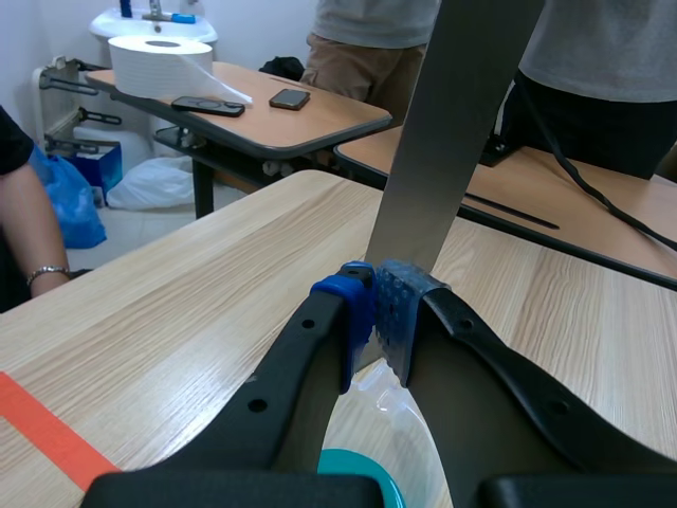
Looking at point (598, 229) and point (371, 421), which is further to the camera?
point (598, 229)

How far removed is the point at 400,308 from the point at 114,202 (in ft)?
7.16

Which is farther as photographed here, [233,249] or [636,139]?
[636,139]

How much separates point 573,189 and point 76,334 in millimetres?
819

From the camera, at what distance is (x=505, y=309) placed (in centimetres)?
45.6

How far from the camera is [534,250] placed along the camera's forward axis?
0.57 metres

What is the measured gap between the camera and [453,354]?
0.275 ft

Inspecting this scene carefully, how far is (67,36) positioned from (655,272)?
2.48 meters

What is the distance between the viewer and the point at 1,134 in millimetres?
566

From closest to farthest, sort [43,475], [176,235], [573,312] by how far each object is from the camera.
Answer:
[43,475] < [573,312] < [176,235]

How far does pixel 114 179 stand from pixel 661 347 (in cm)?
221.9

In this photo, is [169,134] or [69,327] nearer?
[69,327]

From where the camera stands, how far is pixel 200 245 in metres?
0.49

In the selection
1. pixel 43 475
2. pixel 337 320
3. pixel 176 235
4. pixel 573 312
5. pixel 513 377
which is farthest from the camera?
pixel 176 235

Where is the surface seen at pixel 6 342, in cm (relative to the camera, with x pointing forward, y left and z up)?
(34.3, 28.0, -6.7)

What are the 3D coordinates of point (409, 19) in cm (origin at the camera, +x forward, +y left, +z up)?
(117.7, -19.3, 69.4)

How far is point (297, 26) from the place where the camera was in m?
2.33

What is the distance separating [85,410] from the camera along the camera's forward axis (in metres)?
0.30

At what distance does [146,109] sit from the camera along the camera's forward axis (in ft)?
3.25

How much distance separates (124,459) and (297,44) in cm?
251.9

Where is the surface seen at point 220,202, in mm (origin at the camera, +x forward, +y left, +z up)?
(1641, 481, 237)

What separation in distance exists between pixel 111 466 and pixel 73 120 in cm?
229.7

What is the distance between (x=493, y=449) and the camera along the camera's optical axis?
74mm
